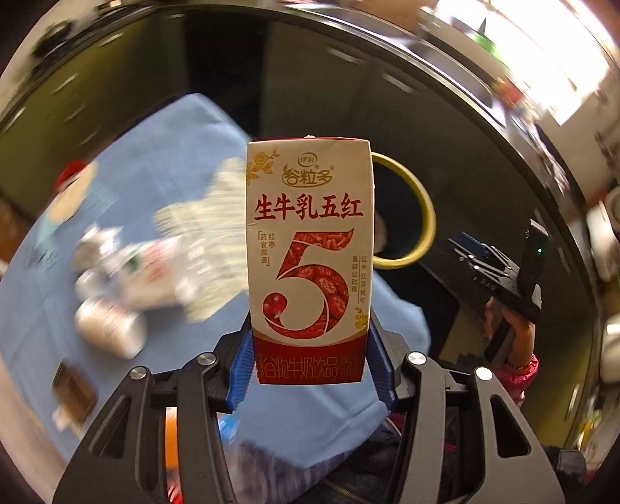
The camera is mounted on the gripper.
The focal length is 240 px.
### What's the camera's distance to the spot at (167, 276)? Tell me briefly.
About 197 millimeters.

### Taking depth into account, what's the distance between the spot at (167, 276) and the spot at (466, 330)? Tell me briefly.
Approximately 1449 millimeters.

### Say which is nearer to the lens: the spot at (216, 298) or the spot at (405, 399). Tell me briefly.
The spot at (405, 399), it seems.

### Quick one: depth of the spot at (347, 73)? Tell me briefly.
Estimated at 570 millimeters.

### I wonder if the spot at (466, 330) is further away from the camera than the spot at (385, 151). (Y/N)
Y.

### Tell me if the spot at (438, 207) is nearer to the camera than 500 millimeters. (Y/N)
N.

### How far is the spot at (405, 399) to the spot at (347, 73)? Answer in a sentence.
They're about 798 millimeters apart.

